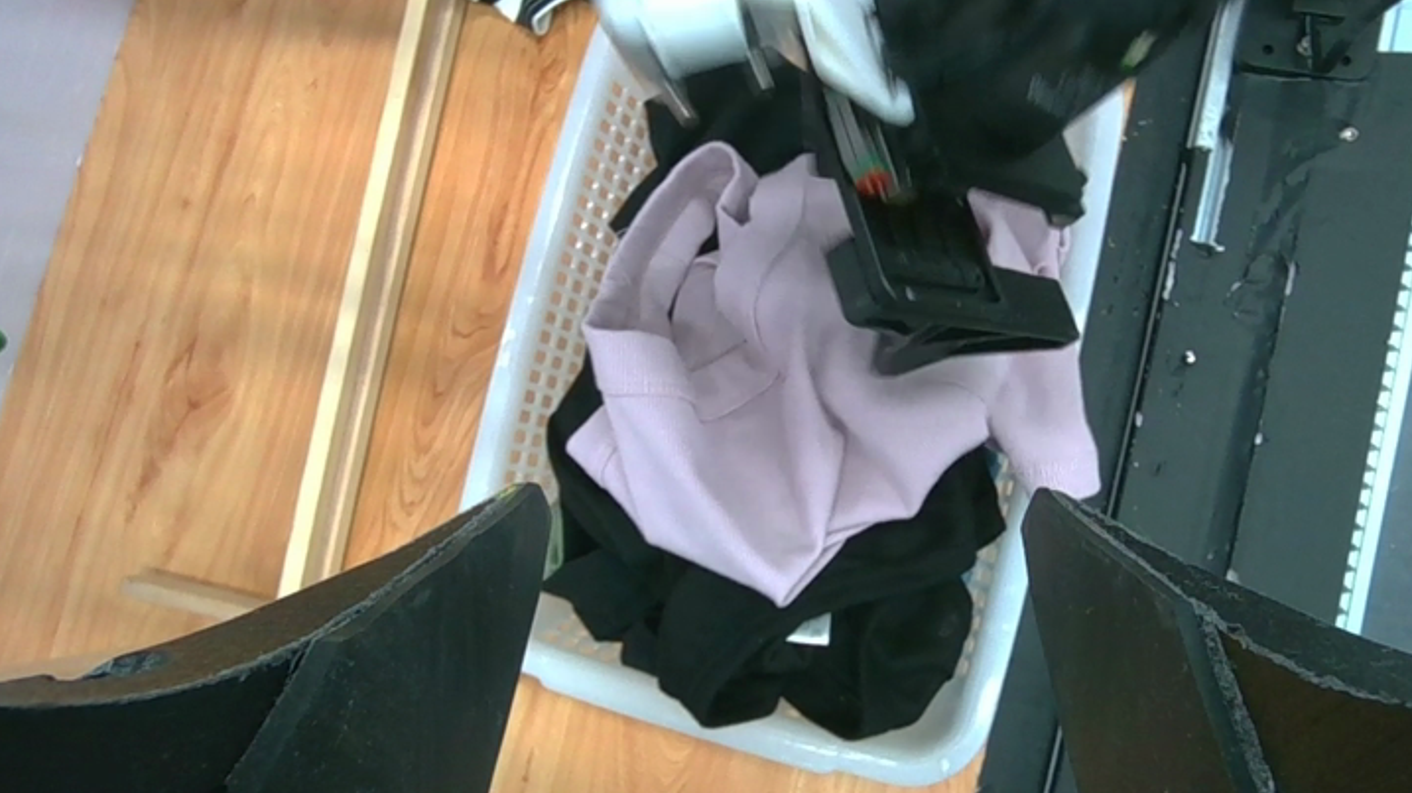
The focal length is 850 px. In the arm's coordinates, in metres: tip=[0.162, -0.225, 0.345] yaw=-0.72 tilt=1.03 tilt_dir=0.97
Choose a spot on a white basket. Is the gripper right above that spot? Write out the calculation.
White basket: at (908, 758)
Going straight down, the gripper lands at: (882, 516)
Error right in the picture ≈ 0.007 m
Error up in the picture ≈ -0.102 m
Picture right, in the arm's axes = (cos(yaw), sin(yaw)) = (cos(-0.72), sin(-0.72)) = (0.752, -0.659)
Picture up, in the arm's axes = (-sin(yaw), cos(yaw)) = (0.659, 0.752)
Move = error right × picture right + error up × picture up = 0.007 × (0.752, -0.659) + (-0.102) × (0.659, 0.752) = (-0.062, -0.081) m
Target = tip + move = (0.162, -0.225) + (-0.062, -0.081) = (0.100, -0.306) m
Distance to move = √((-0.062)² + (-0.081)²) = 0.102 m
Lined up (within 0.02 m)? 0.102 ≥ 0.02, so no
